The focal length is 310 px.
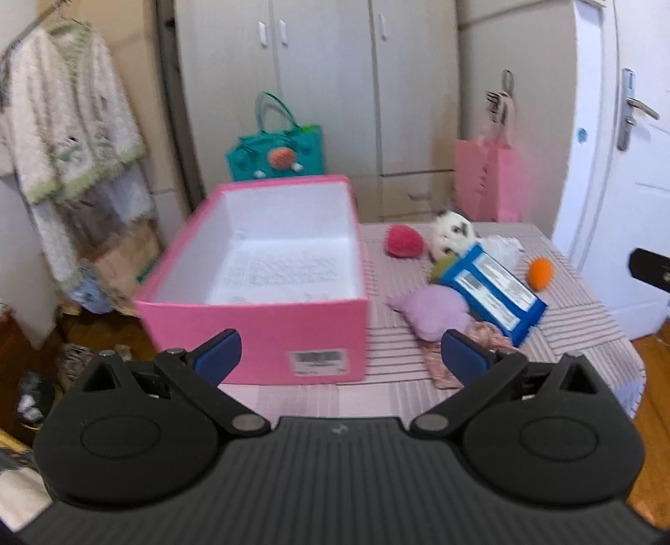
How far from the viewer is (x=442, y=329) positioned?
0.988ft

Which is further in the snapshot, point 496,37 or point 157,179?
point 157,179

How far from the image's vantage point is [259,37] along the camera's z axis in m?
0.867

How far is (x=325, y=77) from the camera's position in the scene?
0.984 metres

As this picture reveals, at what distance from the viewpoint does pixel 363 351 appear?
0.855 feet

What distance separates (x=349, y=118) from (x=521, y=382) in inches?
45.23

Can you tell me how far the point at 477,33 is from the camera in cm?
85.0

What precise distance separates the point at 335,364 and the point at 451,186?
1211 millimetres

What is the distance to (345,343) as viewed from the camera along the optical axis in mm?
253

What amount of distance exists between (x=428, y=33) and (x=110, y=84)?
1.223 meters

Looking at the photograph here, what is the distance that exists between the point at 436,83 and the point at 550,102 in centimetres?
56.1

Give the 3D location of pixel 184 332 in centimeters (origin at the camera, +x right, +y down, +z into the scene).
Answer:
(-13.5, 6.4, 24.5)

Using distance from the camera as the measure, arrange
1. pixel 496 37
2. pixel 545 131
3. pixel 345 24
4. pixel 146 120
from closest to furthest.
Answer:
pixel 545 131, pixel 496 37, pixel 345 24, pixel 146 120

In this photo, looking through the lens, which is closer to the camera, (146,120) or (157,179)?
(146,120)

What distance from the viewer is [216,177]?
1.117m

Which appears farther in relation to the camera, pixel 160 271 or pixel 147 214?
pixel 147 214

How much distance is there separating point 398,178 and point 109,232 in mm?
1383

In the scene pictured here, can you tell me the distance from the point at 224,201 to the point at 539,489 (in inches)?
20.09

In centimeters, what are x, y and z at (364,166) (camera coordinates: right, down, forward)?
(10.2, -36.5, 119.2)

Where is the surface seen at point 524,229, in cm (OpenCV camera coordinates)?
(36.0, -5.8, 52.9)

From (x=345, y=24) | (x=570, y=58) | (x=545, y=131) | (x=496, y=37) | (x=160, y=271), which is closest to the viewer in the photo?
(x=160, y=271)

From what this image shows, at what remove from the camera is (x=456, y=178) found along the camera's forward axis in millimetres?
1059

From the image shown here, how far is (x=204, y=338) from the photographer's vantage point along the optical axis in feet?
0.817
